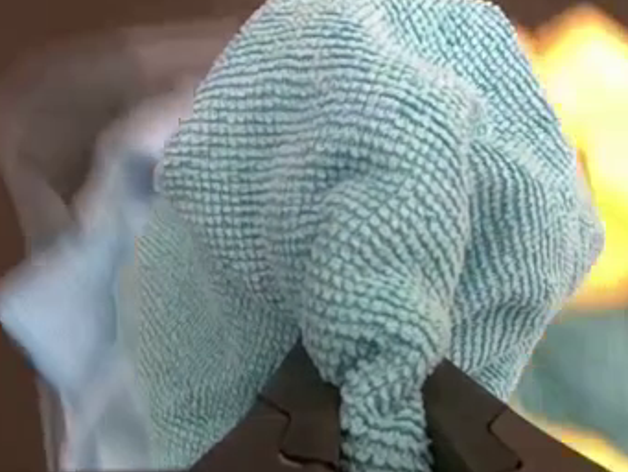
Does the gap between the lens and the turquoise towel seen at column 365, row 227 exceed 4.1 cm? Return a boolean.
True

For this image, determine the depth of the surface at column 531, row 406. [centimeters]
31.4

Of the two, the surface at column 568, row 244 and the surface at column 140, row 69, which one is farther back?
surface at column 140, row 69

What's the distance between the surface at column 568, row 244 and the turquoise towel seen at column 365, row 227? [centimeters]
4.3

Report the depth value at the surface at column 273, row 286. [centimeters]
10.8

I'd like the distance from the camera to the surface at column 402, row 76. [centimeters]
10.0

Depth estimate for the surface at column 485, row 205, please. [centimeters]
10.3

